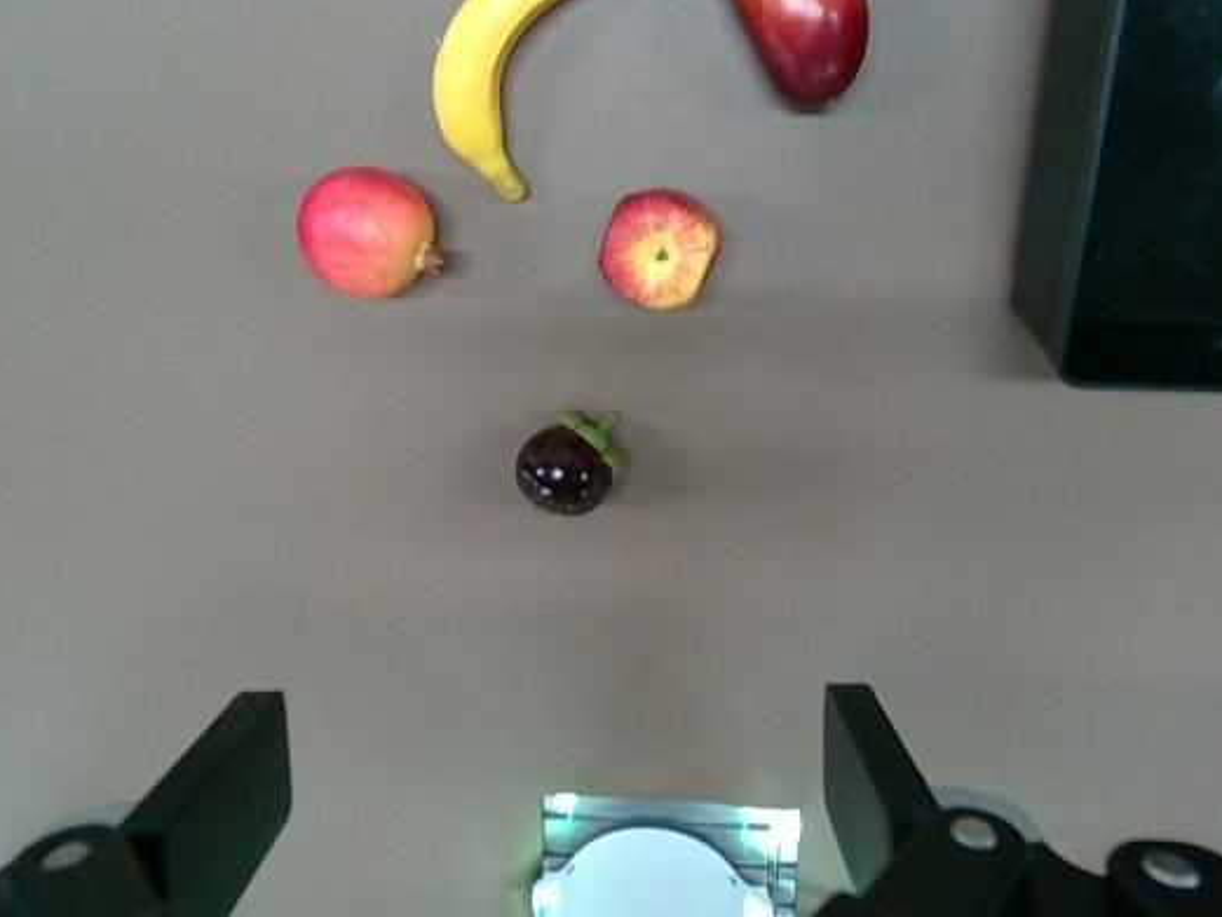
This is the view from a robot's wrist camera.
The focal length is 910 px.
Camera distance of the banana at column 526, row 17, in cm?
Approximately 50.3 centimeters

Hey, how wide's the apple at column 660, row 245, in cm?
Approximately 6.3 centimeters

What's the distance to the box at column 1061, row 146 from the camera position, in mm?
Approximately 463 millimeters

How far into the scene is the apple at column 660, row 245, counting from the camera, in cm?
Approximately 50.2 centimeters

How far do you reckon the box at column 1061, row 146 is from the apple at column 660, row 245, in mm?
Approximately 213 millimeters

